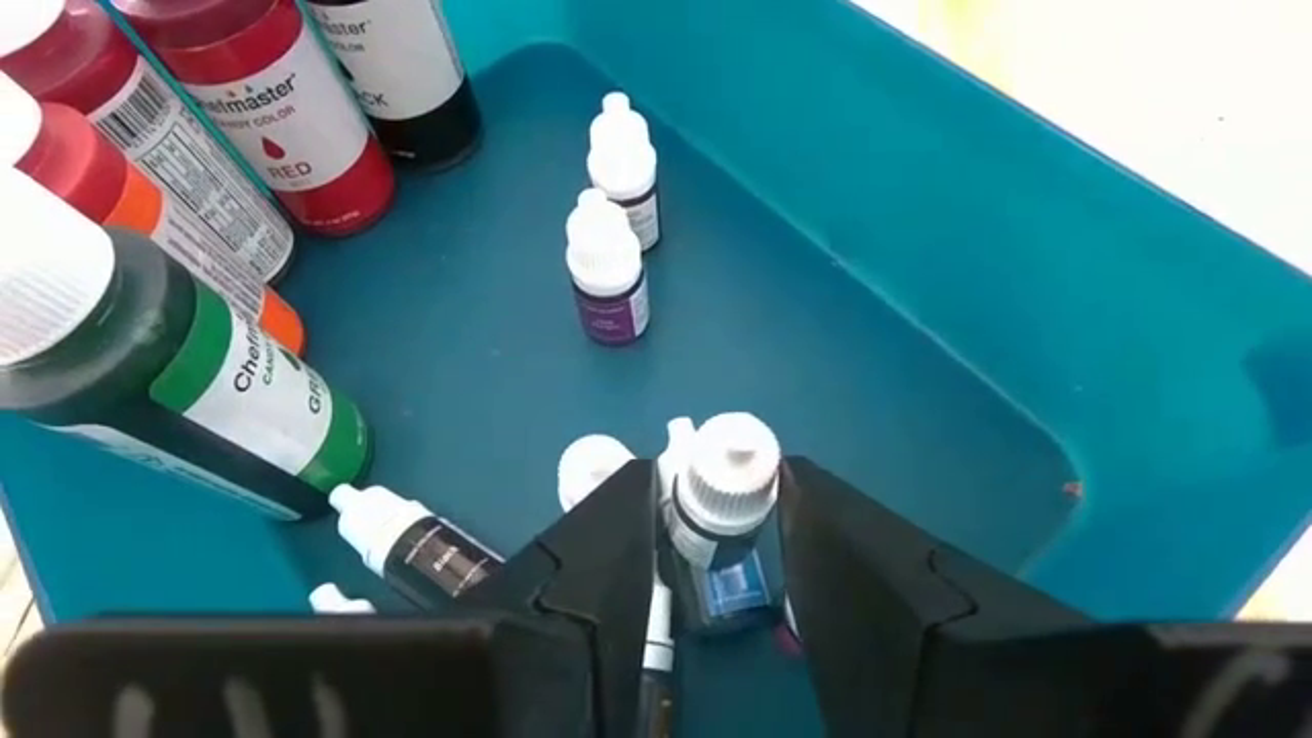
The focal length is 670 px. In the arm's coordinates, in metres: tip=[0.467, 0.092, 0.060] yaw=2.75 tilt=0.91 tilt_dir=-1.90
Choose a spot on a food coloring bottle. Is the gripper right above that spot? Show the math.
Food coloring bottle: at (238, 50)
Spot straight below the gripper: (722, 490)
Offset right in the picture: about -0.106 m
Offset up in the picture: about 0.102 m
Picture right, in the arm's axes = (cos(yaw), sin(yaw)) = (cos(2.75), sin(2.75)) = (-0.924, 0.382)
Picture up, in the arm's axes = (-sin(yaw), cos(yaw)) = (-0.382, -0.924)
Move = offset right * picture right + offset up * picture up = -0.106 * (-0.924, 0.382) + 0.102 * (-0.382, -0.924) = (0.059, -0.135) m
Target = tip + move = (0.467, 0.092) + (0.059, -0.135) = (0.526, -0.043) m
Length of the move = sqrt(0.059^2 + (-0.135)^2) = 0.147 m
Lined up (within 0.02 m)? 0.147 >= 0.02, so no
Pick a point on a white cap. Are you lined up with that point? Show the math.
White cap: at (376, 511)
Spot straight below the gripper: (722, 490)
Offset right in the picture: about -0.079 m
Offset up in the picture: about 0.012 m (measured in the arm's xy plane; from this camera angle, the point appears below the landing spot)
Picture right, in the arm's axes = (cos(yaw), sin(yaw)) = (cos(2.75), sin(2.75)) = (-0.924, 0.382)
Picture up, in the arm's axes = (-sin(yaw), cos(yaw)) = (-0.382, -0.924)
Move = offset right * picture right + offset up * picture up = -0.079 * (-0.924, 0.382) + 0.012 * (-0.382, -0.924) = (0.068, -0.041) m
Target = tip + move = (0.467, 0.092) + (0.068, -0.041) = (0.535, 0.051) m
Length of the move = sqrt(0.068^2 + (-0.041)^2) = 0.079 m
Lined up (within 0.02 m)? 0.079 >= 0.02, so no
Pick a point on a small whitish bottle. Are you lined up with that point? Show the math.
Small whitish bottle: at (622, 154)
Spot straight below the gripper: (722, 490)
Offset right in the picture: about -0.021 m
Offset up in the picture: about 0.094 m
Picture right, in the arm's axes = (cos(yaw), sin(yaw)) = (cos(2.75), sin(2.75)) = (-0.924, 0.382)
Picture up, in the arm's axes = (-sin(yaw), cos(yaw)) = (-0.382, -0.924)
Move = offset right * picture right + offset up * picture up = -0.021 * (-0.924, 0.382) + 0.094 * (-0.382, -0.924) = (-0.017, -0.095) m
Target = tip + move = (0.467, 0.092) + (-0.017, -0.095) = (0.450, -0.003) m
Length of the move = sqrt((-0.017)^2 + (-0.095)^2) = 0.097 m
Lined up (within 0.02 m)? 0.097 >= 0.02, so no
